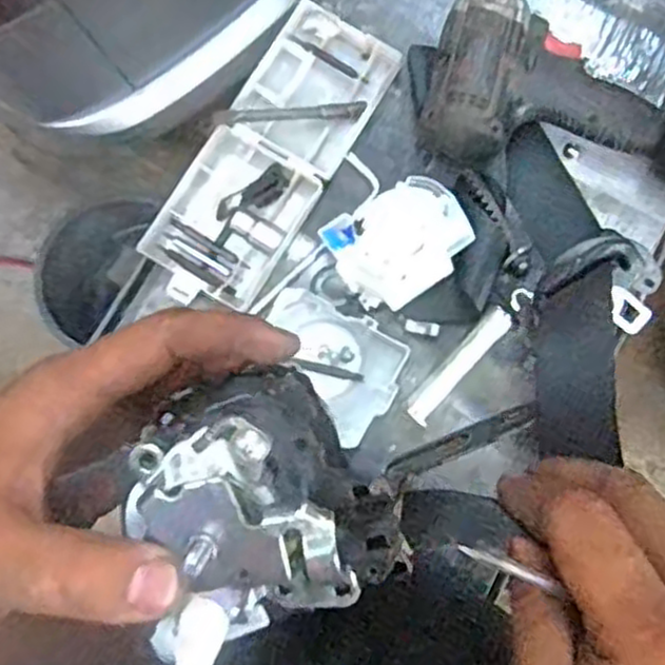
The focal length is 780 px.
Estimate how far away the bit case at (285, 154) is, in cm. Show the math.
Opposite edges: (358, 28), (177, 299)
True size ~ 23.7 cm
Size in the image = sqrt((358 - 177)**2 + (299 - 28)**2) = 326 px
Distance from the camera = focal length * true size / size in the image = 780 * 23.7 / 326 = 56.7 cm
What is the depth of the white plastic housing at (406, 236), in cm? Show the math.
Opposite edges: (342, 282), (461, 206)
True size ~ 9.7 cm
Size in the image = sqrt((461 - 342)**2 + (282 - 206)**2) = 141 px
Distance from the camera = focal length * true size / size in the image = 780 * 9.7 / 141 = 53.7 cm
